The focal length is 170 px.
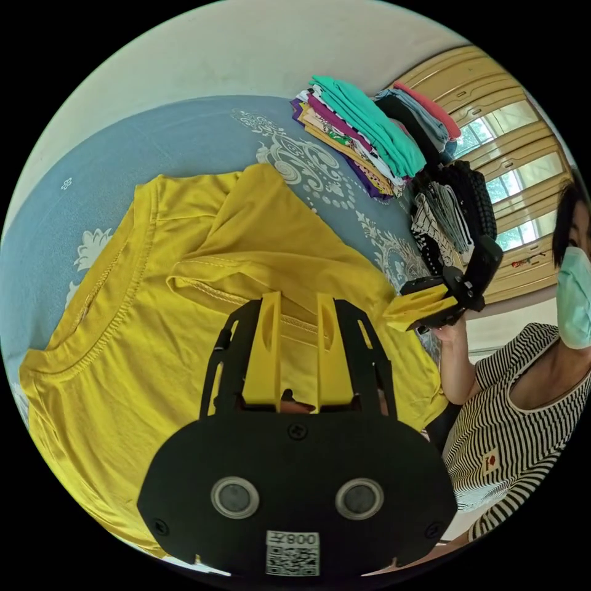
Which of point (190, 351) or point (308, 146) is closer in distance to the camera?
point (190, 351)

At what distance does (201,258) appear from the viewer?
14.6 cm

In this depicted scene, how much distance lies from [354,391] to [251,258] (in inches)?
5.99

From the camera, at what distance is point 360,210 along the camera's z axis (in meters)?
0.32

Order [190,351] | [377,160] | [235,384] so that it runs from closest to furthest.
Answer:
[235,384]
[190,351]
[377,160]

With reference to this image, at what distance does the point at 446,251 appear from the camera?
44.0 cm

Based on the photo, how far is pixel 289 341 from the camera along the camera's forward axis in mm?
180

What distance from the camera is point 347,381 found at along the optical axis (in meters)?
0.07

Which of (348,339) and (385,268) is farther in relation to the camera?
(385,268)

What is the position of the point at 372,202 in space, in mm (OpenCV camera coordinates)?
(183, -240, 365)

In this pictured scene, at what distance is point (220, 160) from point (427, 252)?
1.880 ft

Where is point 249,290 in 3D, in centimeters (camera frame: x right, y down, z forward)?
(-4.9, -1.0, 17.1)

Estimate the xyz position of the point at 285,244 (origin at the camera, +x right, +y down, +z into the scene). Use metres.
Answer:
(-0.016, -0.067, 0.200)

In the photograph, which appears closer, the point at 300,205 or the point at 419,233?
the point at 300,205

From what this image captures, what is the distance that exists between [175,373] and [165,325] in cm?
4.3

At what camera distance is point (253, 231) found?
0.593 ft

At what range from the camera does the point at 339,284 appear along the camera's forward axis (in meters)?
0.23

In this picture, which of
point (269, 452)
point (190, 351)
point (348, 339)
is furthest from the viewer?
point (190, 351)

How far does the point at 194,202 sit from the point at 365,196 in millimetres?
376

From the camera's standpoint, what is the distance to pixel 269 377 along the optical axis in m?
0.07

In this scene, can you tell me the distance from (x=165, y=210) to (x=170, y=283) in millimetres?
78

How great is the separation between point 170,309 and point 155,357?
0.04 m

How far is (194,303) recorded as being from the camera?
0.474 ft
